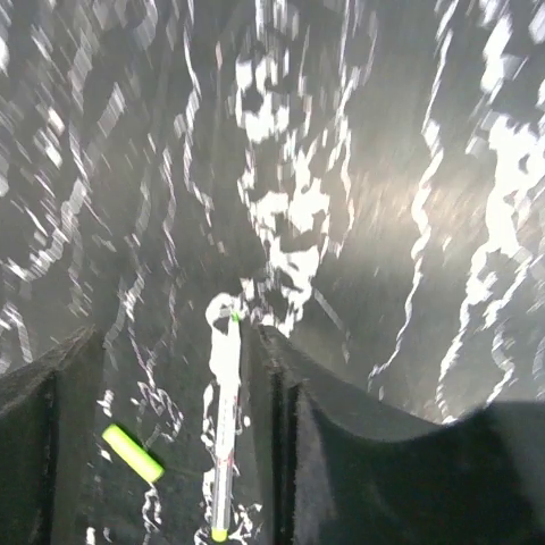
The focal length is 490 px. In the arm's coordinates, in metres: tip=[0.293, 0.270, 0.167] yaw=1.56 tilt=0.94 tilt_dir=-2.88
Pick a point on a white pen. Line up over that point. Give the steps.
White pen: at (225, 432)
Going straight down, the gripper lands at: (267, 311)
Offset right in the picture ≈ -0.025 m
Offset up in the picture ≈ -0.071 m
Picture right, in the arm's axes = (cos(yaw), sin(yaw)) = (cos(1.56), sin(1.56)) = (0.011, 1.000)
Picture up, in the arm's axes = (-sin(yaw), cos(yaw)) = (-1.000, 0.011)
Move = offset right × picture right + offset up × picture up = -0.025 × (0.011, 1.000) + (-0.071) × (-1.000, 0.011) = (0.071, -0.026) m
New position = tip + move = (0.293, 0.270) + (0.071, -0.026) = (0.364, 0.244) m
Length of the move = √(0.071² + (-0.026)²) = 0.076 m
Lined up before the move (within 0.02 m)? 0.076 ≥ 0.02, so no
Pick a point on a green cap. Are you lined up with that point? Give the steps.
Green cap: at (132, 452)
Going straight down, the gripper lands at: (267, 311)
Offset right in the picture ≈ -0.083 m
Offset up in the picture ≈ -0.088 m
Picture right, in the arm's axes = (cos(yaw), sin(yaw)) = (cos(1.56), sin(1.56)) = (0.011, 1.000)
Picture up, in the arm's axes = (-sin(yaw), cos(yaw)) = (-1.000, 0.011)
Move = offset right × picture right + offset up × picture up = -0.083 × (0.011, 1.000) + (-0.088) × (-1.000, 0.011) = (0.087, -0.084) m
New position = tip + move = (0.293, 0.270) + (0.087, -0.084) = (0.380, 0.186) m
Length of the move = √(0.087² + (-0.084)²) = 0.121 m
Lined up (within 0.02 m)? 0.121 ≥ 0.02, so no
